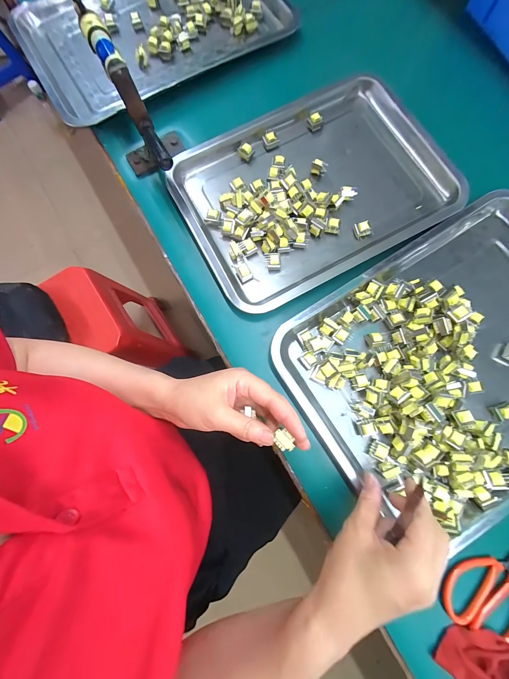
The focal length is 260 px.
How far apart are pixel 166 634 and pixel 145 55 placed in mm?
670

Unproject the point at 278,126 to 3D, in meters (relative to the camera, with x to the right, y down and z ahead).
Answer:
(0.034, -0.302, 0.374)

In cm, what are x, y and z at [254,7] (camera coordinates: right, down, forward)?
(0.0, -51.2, 40.6)

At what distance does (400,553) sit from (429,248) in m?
0.330

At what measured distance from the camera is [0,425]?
16.9 centimetres

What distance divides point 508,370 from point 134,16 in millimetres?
735

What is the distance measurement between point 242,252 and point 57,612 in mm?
339

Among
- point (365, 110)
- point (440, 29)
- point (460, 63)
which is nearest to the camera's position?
point (365, 110)

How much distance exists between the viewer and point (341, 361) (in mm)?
307

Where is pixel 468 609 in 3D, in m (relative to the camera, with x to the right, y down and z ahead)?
(0.218, 0.274, 0.267)

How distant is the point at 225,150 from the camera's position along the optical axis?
0.369 meters

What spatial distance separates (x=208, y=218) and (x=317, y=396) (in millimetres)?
271

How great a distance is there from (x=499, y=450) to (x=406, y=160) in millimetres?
390

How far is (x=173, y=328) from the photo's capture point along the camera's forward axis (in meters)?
1.081

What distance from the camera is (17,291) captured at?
0.621 metres

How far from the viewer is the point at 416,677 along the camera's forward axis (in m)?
0.267

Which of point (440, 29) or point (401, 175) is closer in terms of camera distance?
point (401, 175)

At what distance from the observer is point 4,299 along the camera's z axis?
622mm

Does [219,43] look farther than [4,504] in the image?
Yes

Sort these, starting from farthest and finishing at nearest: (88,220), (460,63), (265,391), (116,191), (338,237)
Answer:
(88,220)
(116,191)
(460,63)
(338,237)
(265,391)

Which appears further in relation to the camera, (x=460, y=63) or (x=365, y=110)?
(x=460, y=63)

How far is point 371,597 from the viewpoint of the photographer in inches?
7.79

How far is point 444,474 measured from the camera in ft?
0.920
